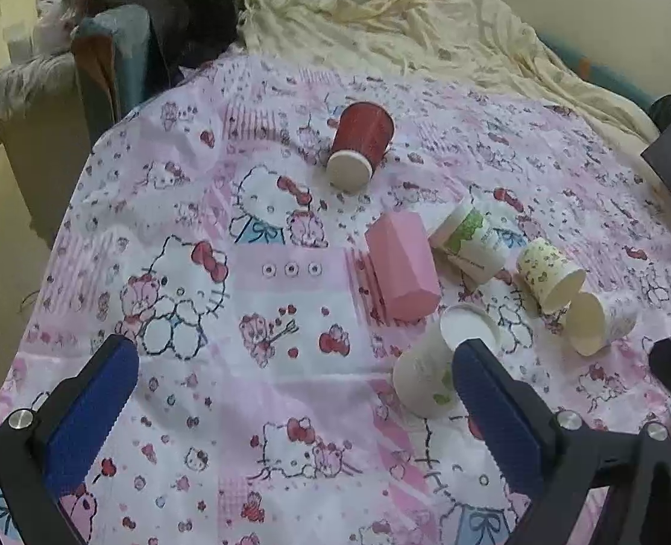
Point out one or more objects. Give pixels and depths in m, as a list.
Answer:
- rumpled cream blanket (419, 34): 1.182 m

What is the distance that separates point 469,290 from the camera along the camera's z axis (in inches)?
15.73

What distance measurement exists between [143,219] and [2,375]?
30.65 inches

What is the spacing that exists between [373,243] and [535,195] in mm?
356

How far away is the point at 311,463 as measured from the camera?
0.808 ft

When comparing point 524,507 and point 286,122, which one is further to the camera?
point 286,122

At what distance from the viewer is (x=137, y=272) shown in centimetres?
31.2

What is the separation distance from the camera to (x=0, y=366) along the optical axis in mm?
651

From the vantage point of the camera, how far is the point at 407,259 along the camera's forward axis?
341 millimetres

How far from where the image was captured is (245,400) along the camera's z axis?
267 millimetres

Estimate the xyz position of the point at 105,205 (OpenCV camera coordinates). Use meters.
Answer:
(-0.260, -0.072, 0.359)

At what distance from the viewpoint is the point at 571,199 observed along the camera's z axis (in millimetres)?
564

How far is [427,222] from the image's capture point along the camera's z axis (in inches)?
18.21

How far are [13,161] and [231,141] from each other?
2.078 ft

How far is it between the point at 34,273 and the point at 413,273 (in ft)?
3.564

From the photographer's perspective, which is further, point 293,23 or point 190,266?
point 293,23

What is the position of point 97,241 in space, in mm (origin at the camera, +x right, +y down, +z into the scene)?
(-255, -28, 340)

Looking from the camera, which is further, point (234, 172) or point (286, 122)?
point (286, 122)
